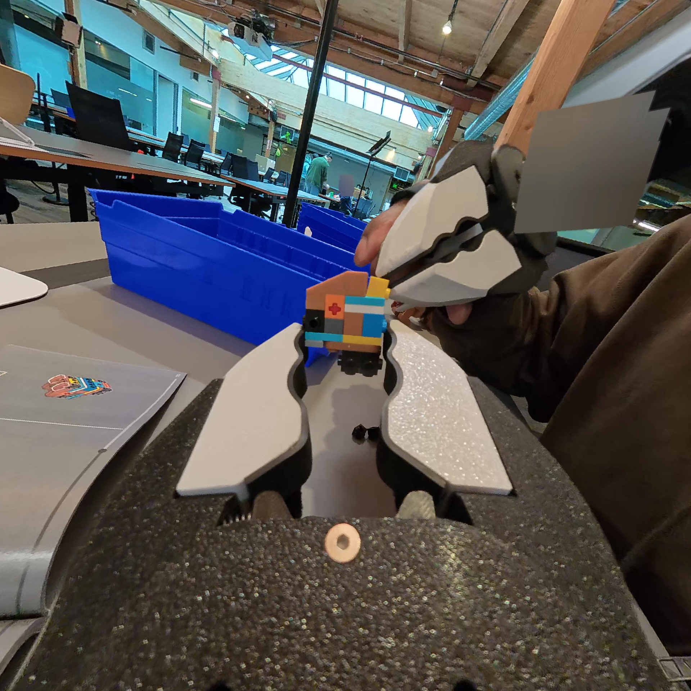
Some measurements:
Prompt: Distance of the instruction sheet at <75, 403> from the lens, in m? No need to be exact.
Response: 0.18

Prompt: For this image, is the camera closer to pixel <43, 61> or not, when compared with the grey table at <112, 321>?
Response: no

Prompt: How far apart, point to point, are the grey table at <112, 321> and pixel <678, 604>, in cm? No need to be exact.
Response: 50

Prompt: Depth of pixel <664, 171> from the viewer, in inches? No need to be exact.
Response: 5

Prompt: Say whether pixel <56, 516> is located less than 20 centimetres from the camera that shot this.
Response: yes

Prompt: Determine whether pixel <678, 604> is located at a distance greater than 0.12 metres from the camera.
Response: yes

